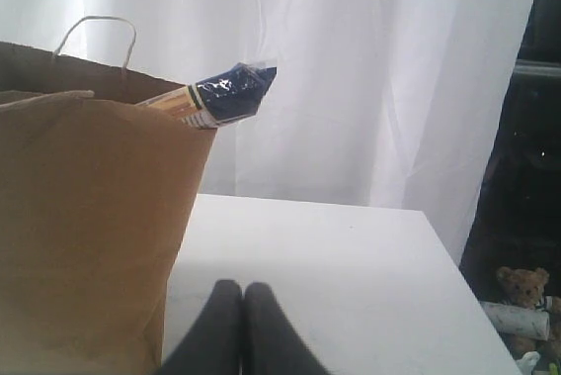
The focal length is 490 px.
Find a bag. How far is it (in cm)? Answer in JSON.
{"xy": [58, 219], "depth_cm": 35.5}
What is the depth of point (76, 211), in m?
0.356
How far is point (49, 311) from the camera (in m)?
0.391
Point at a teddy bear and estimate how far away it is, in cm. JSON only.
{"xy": [525, 289], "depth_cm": 146.9}
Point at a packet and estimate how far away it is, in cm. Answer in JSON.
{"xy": [220, 91], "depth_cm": 41.4}
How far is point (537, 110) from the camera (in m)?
2.302
